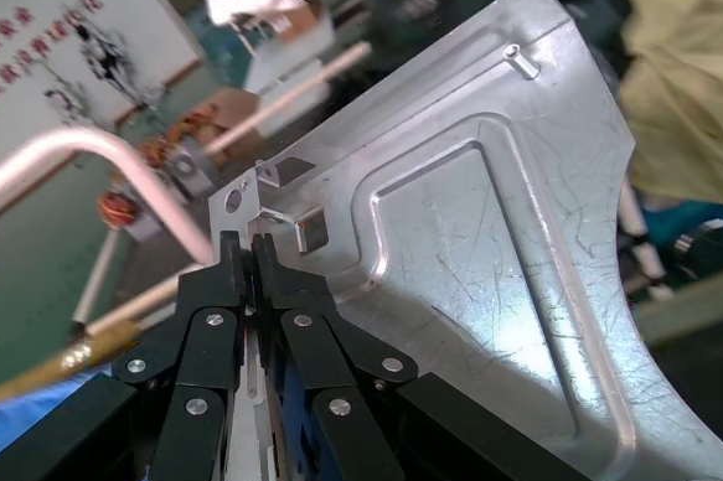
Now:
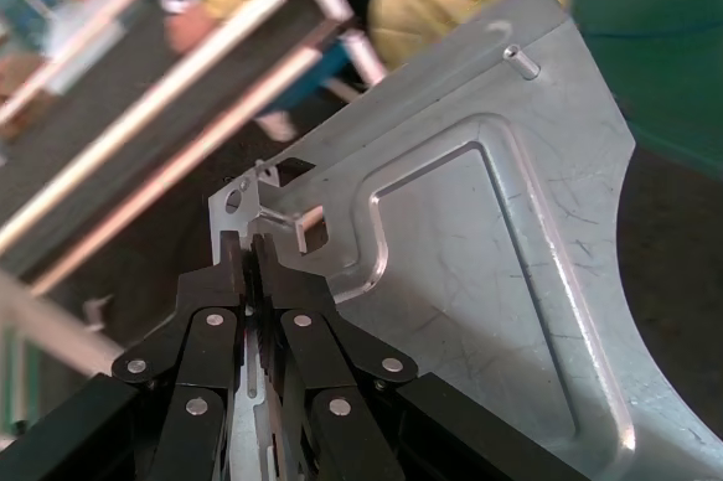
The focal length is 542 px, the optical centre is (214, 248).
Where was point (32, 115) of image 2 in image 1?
[240, 148]
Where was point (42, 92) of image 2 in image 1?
[254, 129]
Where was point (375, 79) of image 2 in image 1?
hidden
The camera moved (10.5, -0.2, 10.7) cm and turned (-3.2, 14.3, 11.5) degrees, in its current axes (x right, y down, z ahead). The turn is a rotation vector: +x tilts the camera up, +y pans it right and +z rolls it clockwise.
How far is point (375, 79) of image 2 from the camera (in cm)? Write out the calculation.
Match in image 1: hidden, so can't triangulate
Depth ≈ 92.3 cm
